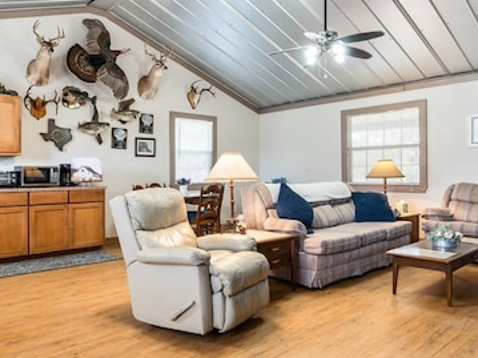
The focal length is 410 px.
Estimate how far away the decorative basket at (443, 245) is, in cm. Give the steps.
Edges: (431, 244), (458, 244)
Real size ≈ 26.6 cm
Size in the image = 458 - 431 = 27 px
Distance = focal length × real size / size in the image = 410 × 26.6 / 27 = 403.9 cm
